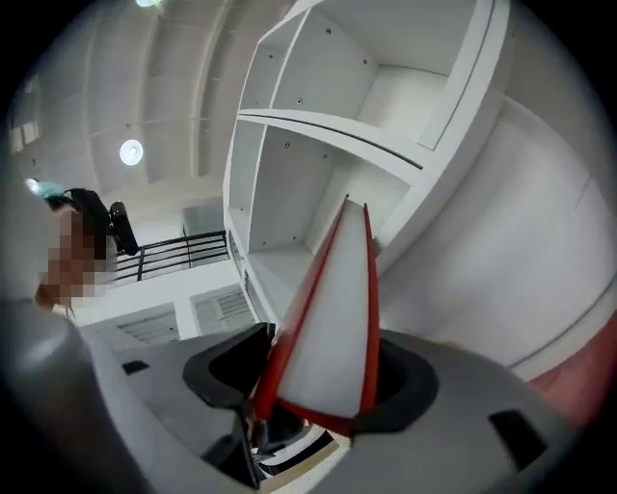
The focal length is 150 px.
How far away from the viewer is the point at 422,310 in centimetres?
29.3

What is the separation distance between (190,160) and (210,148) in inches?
23.17

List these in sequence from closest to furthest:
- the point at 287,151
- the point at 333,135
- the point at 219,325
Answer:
1. the point at 333,135
2. the point at 287,151
3. the point at 219,325

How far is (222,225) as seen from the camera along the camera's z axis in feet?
13.07

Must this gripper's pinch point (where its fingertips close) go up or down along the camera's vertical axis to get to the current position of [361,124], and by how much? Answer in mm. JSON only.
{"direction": "up", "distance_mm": 173}

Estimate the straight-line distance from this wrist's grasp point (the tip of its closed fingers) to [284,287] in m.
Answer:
0.34

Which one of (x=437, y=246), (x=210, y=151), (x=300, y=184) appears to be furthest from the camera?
(x=210, y=151)

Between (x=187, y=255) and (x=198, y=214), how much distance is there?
66.66 inches

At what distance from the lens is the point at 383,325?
39.2 centimetres

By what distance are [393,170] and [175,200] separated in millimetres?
4325

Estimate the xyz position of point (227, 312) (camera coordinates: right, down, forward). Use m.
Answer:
(-1.499, 1.141, 2.381)

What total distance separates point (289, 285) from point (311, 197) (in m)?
0.29

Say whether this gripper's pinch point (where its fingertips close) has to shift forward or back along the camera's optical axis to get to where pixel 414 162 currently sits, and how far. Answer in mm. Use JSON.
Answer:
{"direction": "back", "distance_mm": 18}

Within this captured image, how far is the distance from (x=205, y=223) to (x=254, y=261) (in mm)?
4187

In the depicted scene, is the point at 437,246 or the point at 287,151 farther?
the point at 287,151

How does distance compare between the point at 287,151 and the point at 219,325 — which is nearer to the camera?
the point at 287,151

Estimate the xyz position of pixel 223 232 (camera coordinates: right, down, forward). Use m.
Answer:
(-1.677, -0.366, 2.634)

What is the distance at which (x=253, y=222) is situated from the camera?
1.322 ft

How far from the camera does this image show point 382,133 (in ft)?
0.32

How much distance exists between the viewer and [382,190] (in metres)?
0.33

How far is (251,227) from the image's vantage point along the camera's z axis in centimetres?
41.0

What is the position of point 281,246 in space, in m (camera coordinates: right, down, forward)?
(-0.101, -0.015, 0.559)

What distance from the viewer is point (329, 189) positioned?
1.495ft

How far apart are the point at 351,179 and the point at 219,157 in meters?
4.22

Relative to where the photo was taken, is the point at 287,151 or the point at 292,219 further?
the point at 292,219

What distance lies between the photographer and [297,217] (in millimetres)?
492

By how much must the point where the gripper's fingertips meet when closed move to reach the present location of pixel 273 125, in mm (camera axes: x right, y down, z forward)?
(-59, -289, 116)
